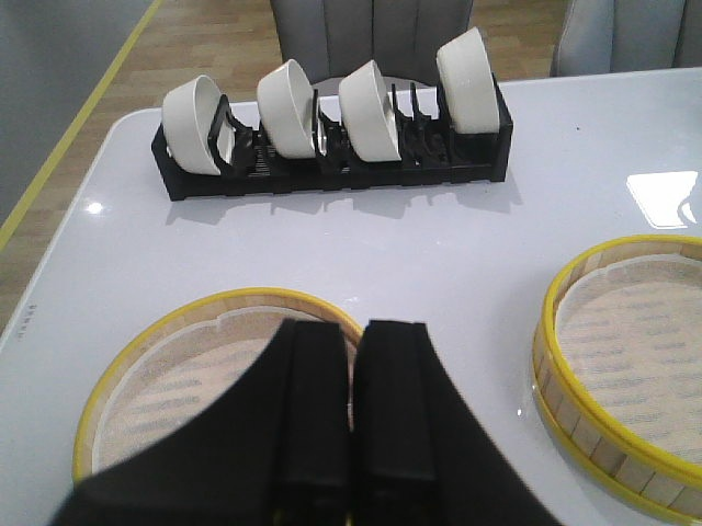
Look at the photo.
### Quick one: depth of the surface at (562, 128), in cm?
The surface at (562, 128) sits about 70.4 centimetres away.

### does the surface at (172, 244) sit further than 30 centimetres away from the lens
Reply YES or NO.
YES

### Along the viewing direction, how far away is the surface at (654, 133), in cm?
It's 68.4 centimetres away.

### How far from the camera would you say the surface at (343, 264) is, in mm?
Its depth is about 560 millimetres.

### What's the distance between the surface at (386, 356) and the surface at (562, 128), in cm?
~68.0 centimetres

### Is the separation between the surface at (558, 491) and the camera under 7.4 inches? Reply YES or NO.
NO

